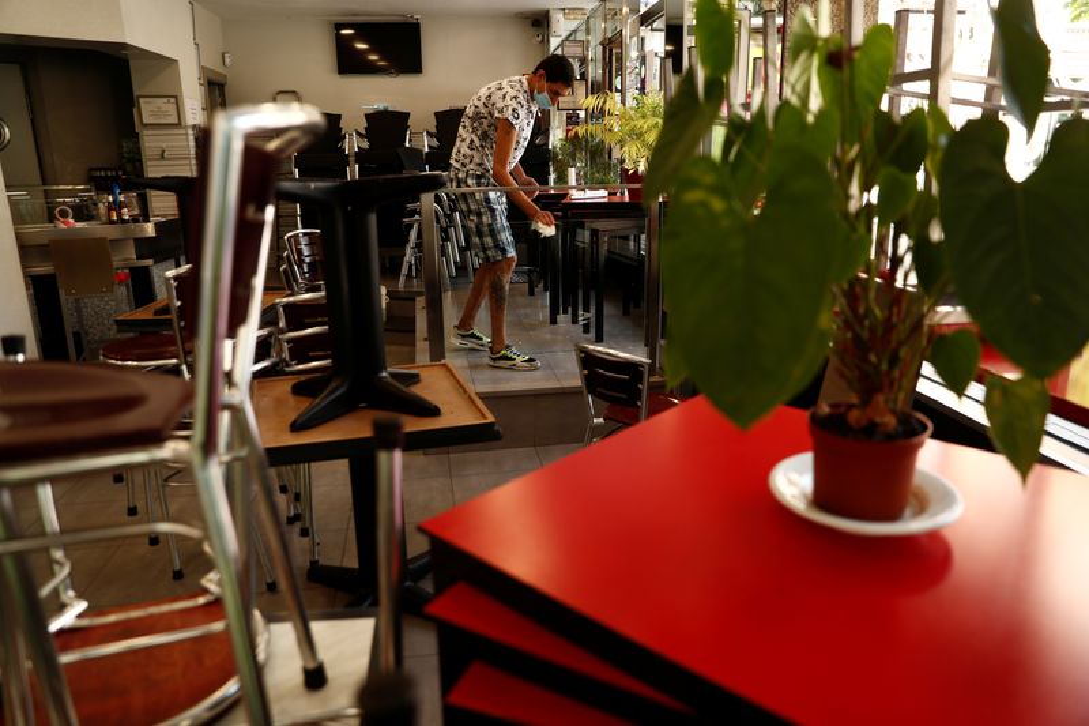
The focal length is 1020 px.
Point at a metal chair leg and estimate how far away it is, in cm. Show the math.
Pixel: (279, 550)
Edge pixels: (241, 401), (317, 687)
Apparent span = √((317 - 241)² + (687 - 401)²) = 296 px
Real span ≈ 49.4 cm
Depth = focal length · real span / apparent span = 1020 · 49.4 / 296 = 170.2 cm
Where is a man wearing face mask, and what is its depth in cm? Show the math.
Pixel: (486, 211)
Edge pixels: (489, 364), (513, 78)
Apparent span = √((513 - 489)² + (364 - 78)²) = 287 px
Real span ≈ 131.8 cm
Depth = focal length · real span / apparent span = 1020 · 131.8 / 287 = 468.4 cm
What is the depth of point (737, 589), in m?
1.590
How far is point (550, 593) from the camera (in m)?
1.587
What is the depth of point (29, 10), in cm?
689.2
